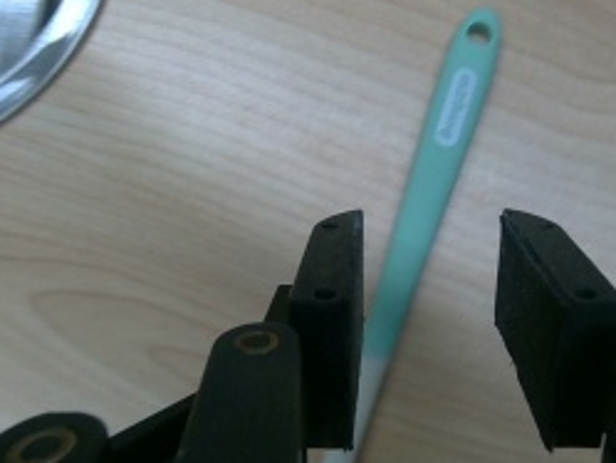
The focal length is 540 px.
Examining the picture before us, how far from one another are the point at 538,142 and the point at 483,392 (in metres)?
0.08

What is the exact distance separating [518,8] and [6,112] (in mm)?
161

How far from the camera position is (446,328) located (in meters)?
0.16

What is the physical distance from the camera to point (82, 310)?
17.2 cm

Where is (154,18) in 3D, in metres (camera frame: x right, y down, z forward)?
(-0.047, -0.067, 0.175)

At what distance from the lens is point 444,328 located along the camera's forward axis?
157 mm

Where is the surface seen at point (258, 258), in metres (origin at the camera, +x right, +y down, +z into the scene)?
(-0.014, 0.008, 0.166)

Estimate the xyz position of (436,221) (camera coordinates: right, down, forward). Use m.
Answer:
(0.039, -0.003, 0.157)

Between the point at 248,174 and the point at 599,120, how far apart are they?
10.9 centimetres

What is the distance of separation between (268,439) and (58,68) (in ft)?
0.52

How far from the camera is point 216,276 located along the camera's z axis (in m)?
0.17

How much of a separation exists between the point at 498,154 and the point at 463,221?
23 millimetres

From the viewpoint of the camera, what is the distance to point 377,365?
157 mm

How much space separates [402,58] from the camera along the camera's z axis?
163mm

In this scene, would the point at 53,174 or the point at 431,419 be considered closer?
the point at 431,419

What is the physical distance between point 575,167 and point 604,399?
10.1 cm

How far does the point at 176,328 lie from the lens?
168mm

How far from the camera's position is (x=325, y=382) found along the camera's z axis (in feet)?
0.26

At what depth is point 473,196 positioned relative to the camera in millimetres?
158
